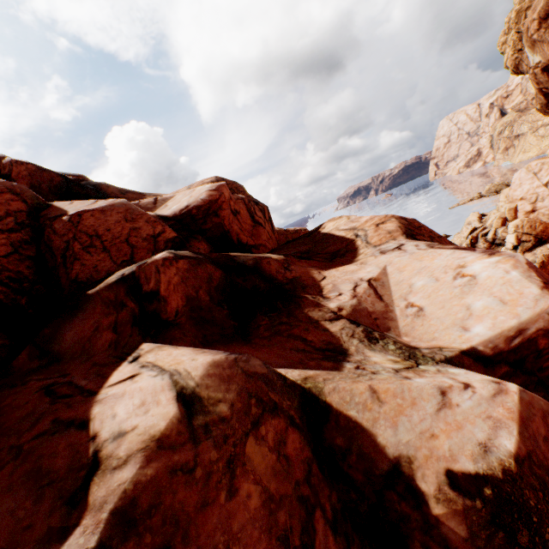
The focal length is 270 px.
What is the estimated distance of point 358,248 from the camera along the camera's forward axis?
49.0ft

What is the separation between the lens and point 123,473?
374 cm

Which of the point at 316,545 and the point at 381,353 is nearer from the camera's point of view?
the point at 316,545

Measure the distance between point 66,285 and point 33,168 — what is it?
449 inches

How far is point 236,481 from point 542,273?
36.6 feet

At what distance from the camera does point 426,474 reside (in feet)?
15.7

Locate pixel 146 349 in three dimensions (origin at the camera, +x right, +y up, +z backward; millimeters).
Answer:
(-3281, -1920, -7023)

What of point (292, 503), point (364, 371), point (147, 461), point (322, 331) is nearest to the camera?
point (147, 461)

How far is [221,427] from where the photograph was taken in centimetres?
458

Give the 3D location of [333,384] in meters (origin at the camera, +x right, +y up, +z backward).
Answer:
(1.33, -2.49, -6.20)

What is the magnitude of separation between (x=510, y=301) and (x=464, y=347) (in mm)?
2226

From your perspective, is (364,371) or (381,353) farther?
(381,353)

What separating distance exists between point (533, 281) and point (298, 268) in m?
8.62

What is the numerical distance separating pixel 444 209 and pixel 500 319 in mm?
82547

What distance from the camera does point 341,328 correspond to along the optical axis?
30.1 ft

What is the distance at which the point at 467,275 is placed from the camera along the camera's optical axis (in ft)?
32.4

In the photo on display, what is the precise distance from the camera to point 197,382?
5.20 metres

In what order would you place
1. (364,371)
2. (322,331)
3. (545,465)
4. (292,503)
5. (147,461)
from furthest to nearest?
(322,331) → (364,371) → (545,465) → (292,503) → (147,461)

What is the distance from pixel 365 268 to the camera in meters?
12.7

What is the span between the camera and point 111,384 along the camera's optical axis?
553 cm

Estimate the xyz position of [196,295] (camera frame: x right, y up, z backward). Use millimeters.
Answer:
(-2788, -755, -9859)

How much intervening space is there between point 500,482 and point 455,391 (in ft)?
5.14

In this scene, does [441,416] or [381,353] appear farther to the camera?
[381,353]
